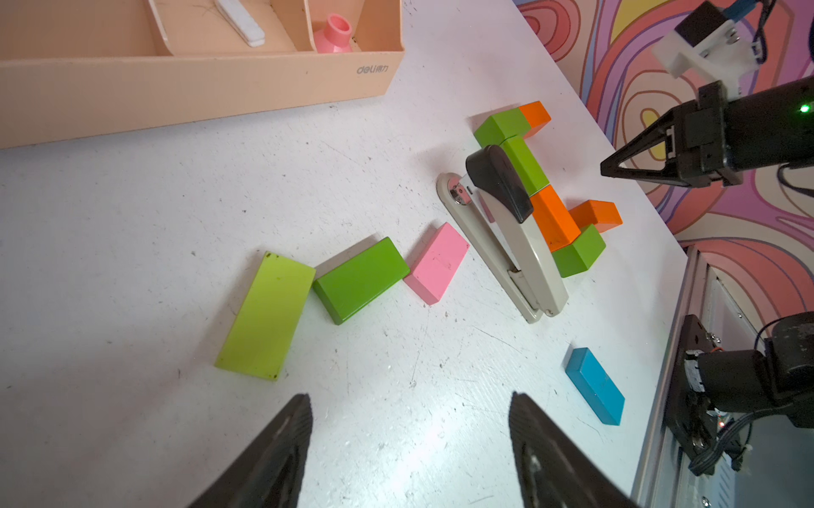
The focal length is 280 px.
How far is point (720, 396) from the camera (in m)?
0.313
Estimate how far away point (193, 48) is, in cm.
16.4
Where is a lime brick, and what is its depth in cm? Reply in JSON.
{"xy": [507, 124], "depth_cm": 30.6}
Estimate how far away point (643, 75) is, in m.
0.493
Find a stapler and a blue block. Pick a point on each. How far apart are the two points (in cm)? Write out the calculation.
Stapler: at (484, 198), depth ≈ 23.2 cm
Blue block: at (592, 382), depth ≈ 24.8 cm
Offset across the image ≈ 17.7 cm
Depth offset = 24.8 − 23.2 = 1.6 cm
Straight-line distance = √(offset across the image² + depth offset²) = √(17.7² + 1.6²) = 17.8 cm
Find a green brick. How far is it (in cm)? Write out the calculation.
Pixel: (366, 276)
Edges: (324, 304), (400, 256)
Size in pixels = √((400 − 324)² + (304 − 256)²) = 90 px
Actual size ≈ 5.9 cm
Depth = focal length × actual size / size in pixels = 280 × 5.9 / 90 = 18.4 cm
